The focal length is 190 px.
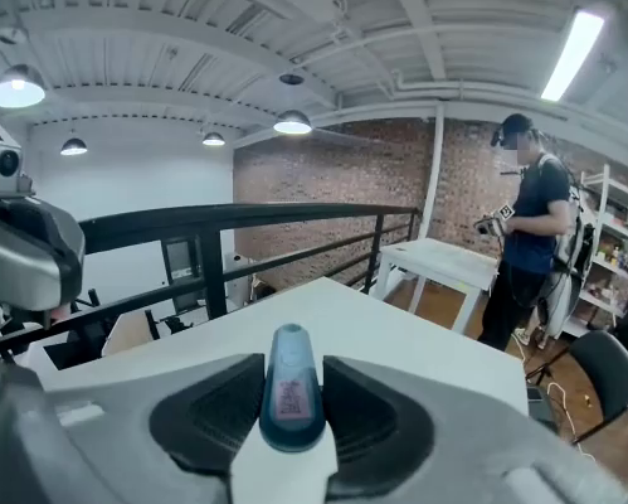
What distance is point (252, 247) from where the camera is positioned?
5679mm

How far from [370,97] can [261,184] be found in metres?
3.27

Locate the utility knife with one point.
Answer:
[291,397]

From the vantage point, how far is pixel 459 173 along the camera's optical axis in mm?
2272

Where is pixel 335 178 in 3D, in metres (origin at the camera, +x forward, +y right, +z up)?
(3.488, 0.415, 1.383)

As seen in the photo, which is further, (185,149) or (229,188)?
(229,188)

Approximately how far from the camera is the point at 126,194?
3386mm

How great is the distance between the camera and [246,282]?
5.95 meters

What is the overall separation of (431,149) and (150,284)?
282.84 inches

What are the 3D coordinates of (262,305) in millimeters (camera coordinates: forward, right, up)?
(445, -126, -132)

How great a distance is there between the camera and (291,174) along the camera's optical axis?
414.3 centimetres

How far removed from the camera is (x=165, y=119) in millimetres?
3469

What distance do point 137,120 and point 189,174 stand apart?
1996 millimetres

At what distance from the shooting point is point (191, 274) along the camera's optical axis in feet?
18.38

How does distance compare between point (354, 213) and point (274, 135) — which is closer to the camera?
point (354, 213)

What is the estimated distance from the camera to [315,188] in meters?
3.82

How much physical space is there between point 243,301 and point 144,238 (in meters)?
6.28

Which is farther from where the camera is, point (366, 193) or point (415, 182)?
point (366, 193)
